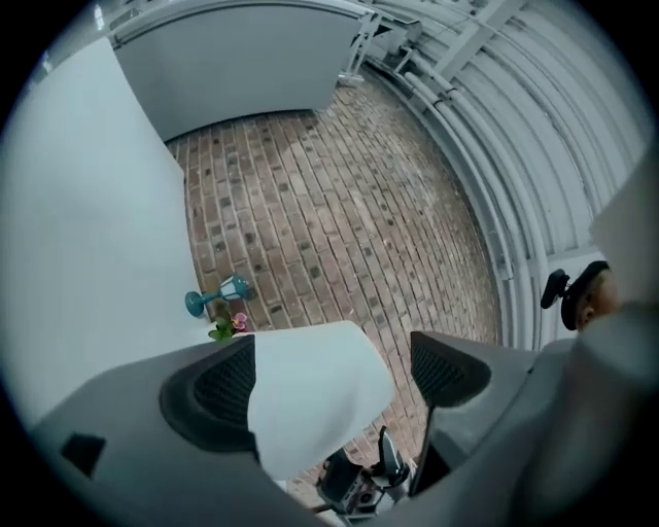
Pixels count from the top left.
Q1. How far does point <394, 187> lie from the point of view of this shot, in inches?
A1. 28.4 inches

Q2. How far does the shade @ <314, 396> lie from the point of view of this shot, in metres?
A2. 0.119 metres

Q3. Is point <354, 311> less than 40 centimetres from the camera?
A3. no

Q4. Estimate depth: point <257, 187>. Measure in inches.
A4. 21.1 inches

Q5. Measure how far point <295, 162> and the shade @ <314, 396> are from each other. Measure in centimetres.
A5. 74.6 centimetres

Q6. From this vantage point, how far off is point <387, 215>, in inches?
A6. 26.5 inches

